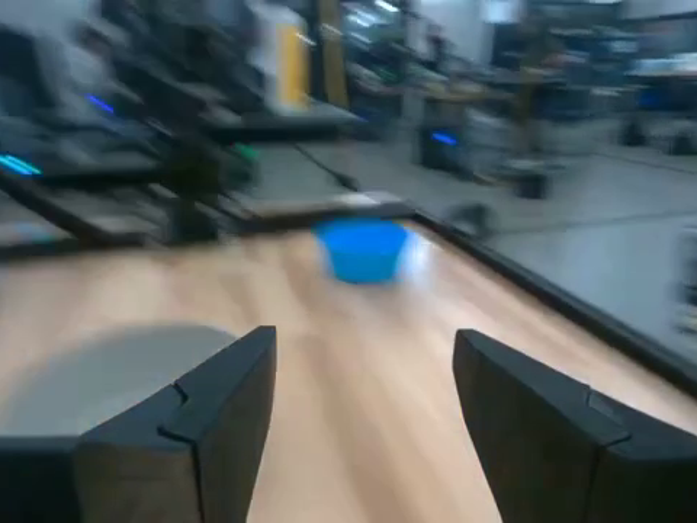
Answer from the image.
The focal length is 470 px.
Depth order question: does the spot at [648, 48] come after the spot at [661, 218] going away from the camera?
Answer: yep
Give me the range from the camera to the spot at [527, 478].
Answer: about 8 cm
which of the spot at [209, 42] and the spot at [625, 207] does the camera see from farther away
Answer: the spot at [625, 207]
